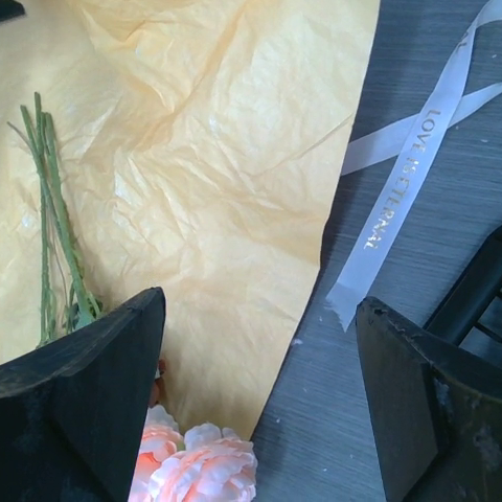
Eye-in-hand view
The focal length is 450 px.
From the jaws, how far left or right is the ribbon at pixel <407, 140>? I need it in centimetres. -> Right by 10.9 cm.
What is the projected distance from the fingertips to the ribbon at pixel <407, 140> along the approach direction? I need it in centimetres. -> 20.2 cm.
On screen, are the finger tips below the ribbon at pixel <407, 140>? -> Yes.
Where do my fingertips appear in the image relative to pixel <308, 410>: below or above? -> Above.
